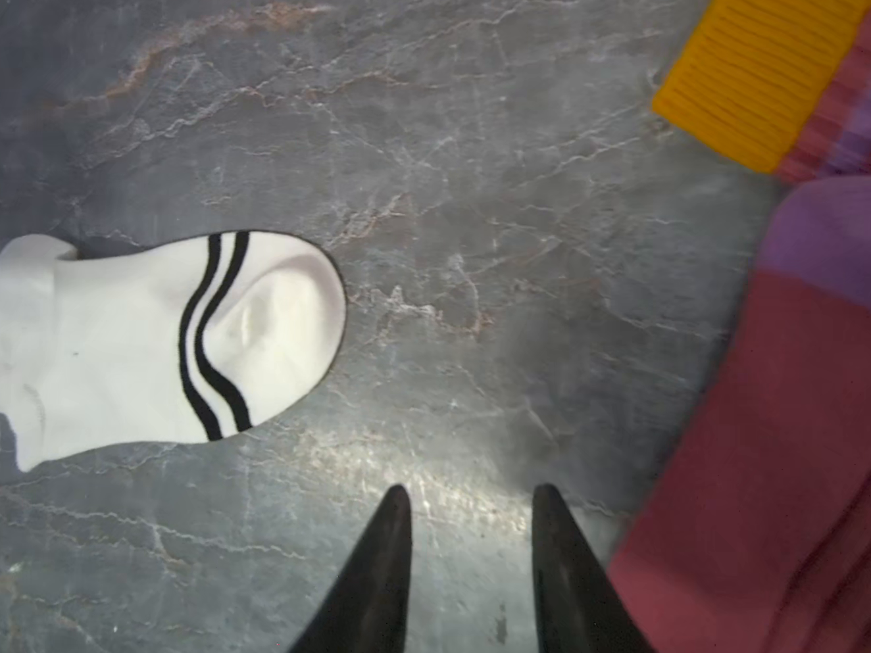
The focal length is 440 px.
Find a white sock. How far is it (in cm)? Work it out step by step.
Position in the image: (172, 342)
Edge pixels: (137, 253), (167, 440)
Apparent span = √((167 - 137)² + (440 - 253)²) = 189 px
Physical span ≈ 7.6 cm
Distance from the camera = focal length · physical span / apparent span = 440 · 7.6 / 189 = 17.7 cm
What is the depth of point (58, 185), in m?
0.21
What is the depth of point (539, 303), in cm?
14.9
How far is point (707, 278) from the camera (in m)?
0.14
